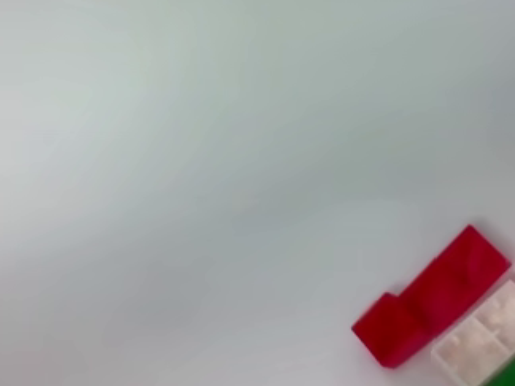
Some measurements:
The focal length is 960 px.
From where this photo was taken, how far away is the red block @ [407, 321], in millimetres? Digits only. 286
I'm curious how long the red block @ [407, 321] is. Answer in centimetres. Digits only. 4.8
